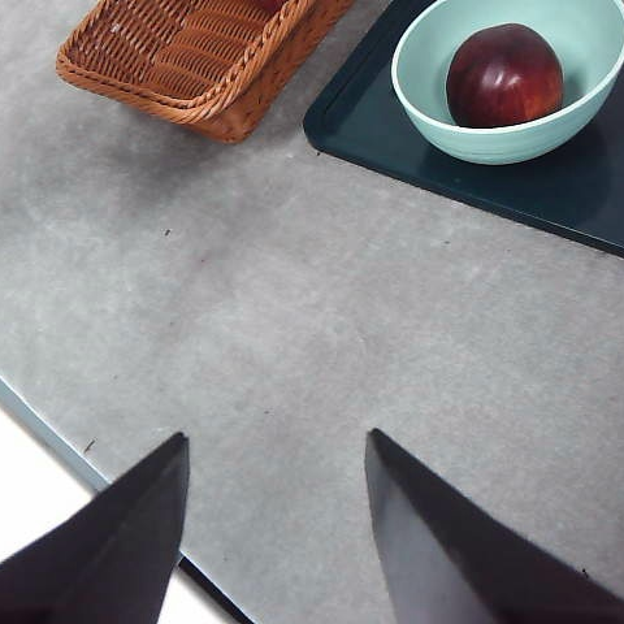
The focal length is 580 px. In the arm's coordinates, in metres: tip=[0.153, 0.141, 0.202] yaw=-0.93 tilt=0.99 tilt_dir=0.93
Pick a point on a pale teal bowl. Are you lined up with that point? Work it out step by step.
Pale teal bowl: at (589, 31)
Going straight down, the gripper lands at: (430, 573)
Offset right in the image ≈ 0.129 m
Offset up in the image ≈ 0.263 m
Image right, in the arm's axes = (cos(yaw), sin(yaw)) = (cos(-0.93), sin(-0.93)) = (0.598, -0.802)
Image up, in the arm's axes = (-sin(yaw), cos(yaw)) = (0.802, 0.598)
Move = offset right * image right + offset up * image up = 0.129 * (0.598, -0.802) + 0.263 * (0.802, 0.598) = (0.288, 0.054) m
Target = tip + move = (0.153, 0.141) + (0.288, 0.054) = (0.441, 0.195) m
Distance to move = sqrt(0.288^2 + 0.054^2) = 0.293 m
Lined up (within 0.02 m)? 0.293 >= 0.02, so no
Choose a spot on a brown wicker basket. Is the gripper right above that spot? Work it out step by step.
Brown wicker basket: at (204, 65)
Going straight down, the gripper lands at: (430, 573)
Offset right in the image ≈ -0.128 m
Offset up in the image ≈ 0.386 m
Image right, in the arm's axes = (cos(yaw), sin(yaw)) = (cos(-0.93), sin(-0.93)) = (0.598, -0.802)
Image up, in the arm's axes = (-sin(yaw), cos(yaw)) = (0.802, 0.598)
Move = offset right * image right + offset up * image up = -0.128 * (0.598, -0.802) + 0.386 * (0.802, 0.598) = (0.233, 0.333) m
Target = tip + move = (0.153, 0.141) + (0.233, 0.333) = (0.386, 0.474) m
Distance to move = sqrt(0.233^2 + 0.333^2) = 0.406 m
Lined up (within 0.02 m)? 0.406 >= 0.02, so no
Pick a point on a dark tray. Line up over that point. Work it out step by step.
Dark tray: at (603, 191)
Going straight down, the gripper lands at: (430, 573)
Offset right in the image ≈ 0.117 m
Offset up in the image ≈ 0.184 m
Image right, in the arm's axes = (cos(yaw), sin(yaw)) = (cos(-0.93), sin(-0.93)) = (0.598, -0.802)
Image up, in the arm's axes = (-sin(yaw), cos(yaw)) = (0.802, 0.598)
Move = offset right * image right + offset up * image up = 0.117 * (0.598, -0.802) + 0.184 * (0.802, 0.598) = (0.218, 0.016) m
Target = tip + move = (0.153, 0.141) + (0.218, 0.016) = (0.371, 0.157) m
Distance to move = sqrt(0.218^2 + 0.016^2) = 0.219 m
Lined up before the move (within 0.02 m)? 0.219 >= 0.02, so no
